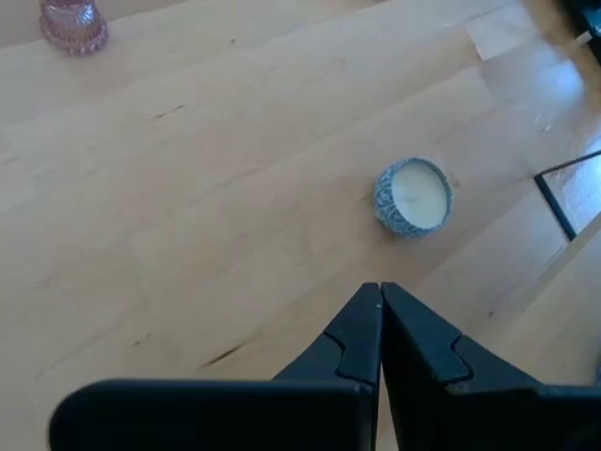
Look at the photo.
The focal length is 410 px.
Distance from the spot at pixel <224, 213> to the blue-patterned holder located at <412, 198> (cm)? 14.3
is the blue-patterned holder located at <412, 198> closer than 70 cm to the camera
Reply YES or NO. YES
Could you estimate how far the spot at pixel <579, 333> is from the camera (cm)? 18.6
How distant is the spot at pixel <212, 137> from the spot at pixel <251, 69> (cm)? 6.7
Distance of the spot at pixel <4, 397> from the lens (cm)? 23.7
